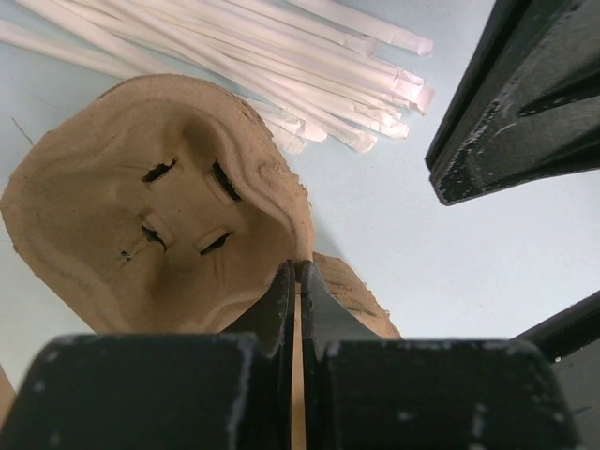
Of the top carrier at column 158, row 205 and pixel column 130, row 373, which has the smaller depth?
pixel column 130, row 373
